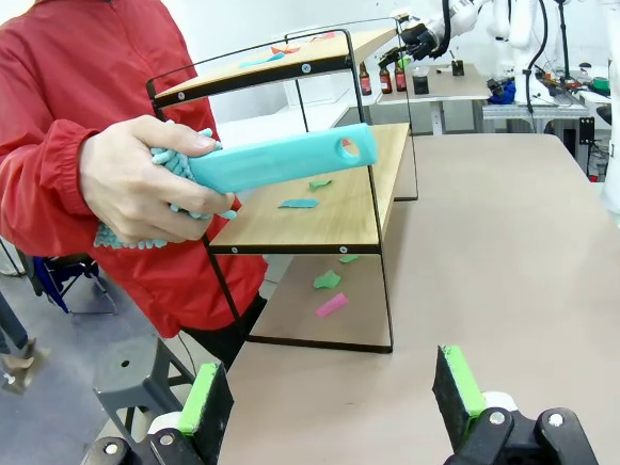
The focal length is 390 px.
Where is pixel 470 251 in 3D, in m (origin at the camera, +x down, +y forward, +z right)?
(0.028, 0.584, 0.256)

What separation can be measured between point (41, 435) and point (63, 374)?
42.3 cm

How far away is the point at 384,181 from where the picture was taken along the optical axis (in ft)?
1.581

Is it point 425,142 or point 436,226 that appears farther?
point 425,142

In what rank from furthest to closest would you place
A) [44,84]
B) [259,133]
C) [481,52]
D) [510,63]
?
[481,52] > [510,63] > [259,133] > [44,84]

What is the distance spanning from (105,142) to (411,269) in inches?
18.19

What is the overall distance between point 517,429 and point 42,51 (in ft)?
2.026

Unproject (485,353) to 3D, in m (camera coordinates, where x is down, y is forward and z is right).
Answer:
(0.142, 0.413, 0.209)

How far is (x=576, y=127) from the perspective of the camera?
5.577ft

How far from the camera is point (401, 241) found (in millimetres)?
648

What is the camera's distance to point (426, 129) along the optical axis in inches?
138.32

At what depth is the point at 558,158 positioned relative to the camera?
81.0 cm

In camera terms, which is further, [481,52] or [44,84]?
[481,52]

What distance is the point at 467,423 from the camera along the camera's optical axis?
3.62 inches

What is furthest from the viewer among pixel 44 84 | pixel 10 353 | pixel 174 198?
pixel 10 353

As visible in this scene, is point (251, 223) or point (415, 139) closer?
point (251, 223)

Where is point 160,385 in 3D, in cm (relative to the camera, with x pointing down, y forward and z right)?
(50.3, 114.8, -49.4)

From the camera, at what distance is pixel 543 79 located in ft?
6.542

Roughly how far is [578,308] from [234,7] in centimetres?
295.5

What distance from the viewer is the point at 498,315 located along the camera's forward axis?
0.458 meters

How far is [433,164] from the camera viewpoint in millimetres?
897

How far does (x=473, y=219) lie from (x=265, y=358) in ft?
1.439

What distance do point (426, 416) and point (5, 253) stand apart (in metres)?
3.660
